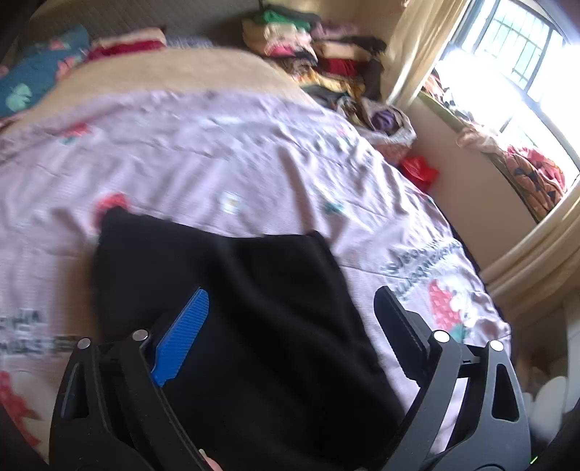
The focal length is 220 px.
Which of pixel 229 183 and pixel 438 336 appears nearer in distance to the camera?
pixel 438 336

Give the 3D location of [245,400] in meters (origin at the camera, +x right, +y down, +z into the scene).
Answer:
(-0.032, 0.120, 0.123)

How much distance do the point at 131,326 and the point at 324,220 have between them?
239 mm

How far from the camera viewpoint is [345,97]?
1312 millimetres

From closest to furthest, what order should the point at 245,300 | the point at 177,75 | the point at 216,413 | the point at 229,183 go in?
1. the point at 216,413
2. the point at 245,300
3. the point at 229,183
4. the point at 177,75

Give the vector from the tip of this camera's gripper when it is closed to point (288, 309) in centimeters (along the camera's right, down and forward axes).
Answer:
(-0.1, 2.8, 3.9)

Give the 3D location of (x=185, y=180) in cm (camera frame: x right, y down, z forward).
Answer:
(-13.0, -6.3, 25.2)

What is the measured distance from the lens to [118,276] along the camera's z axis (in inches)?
5.24

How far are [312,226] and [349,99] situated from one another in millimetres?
1433

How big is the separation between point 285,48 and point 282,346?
1471 millimetres

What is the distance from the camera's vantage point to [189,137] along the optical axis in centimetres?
31.3

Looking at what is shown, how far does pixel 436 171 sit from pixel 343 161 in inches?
50.27

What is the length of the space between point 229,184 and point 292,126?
0.23 metres

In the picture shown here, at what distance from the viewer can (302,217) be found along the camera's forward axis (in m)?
0.27

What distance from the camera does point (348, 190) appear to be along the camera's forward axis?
1.141 feet

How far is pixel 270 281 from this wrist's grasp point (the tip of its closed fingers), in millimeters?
56

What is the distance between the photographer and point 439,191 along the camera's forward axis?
1297mm

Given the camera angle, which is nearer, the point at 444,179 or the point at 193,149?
the point at 193,149

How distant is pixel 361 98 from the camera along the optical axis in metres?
1.31

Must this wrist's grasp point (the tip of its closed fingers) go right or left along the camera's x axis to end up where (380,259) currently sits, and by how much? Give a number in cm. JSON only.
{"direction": "right", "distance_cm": 11.7}

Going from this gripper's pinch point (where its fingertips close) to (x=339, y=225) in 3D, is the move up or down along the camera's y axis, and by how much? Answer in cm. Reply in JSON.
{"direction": "up", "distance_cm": 4.2}

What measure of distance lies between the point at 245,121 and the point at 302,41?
1.17 metres

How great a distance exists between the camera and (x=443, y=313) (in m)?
0.25

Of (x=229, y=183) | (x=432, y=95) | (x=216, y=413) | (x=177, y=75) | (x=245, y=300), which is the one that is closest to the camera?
(x=216, y=413)

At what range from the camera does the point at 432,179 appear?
4.194ft

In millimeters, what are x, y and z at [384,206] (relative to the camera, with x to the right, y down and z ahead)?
(158, -41, 349)

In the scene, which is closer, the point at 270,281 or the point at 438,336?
the point at 438,336
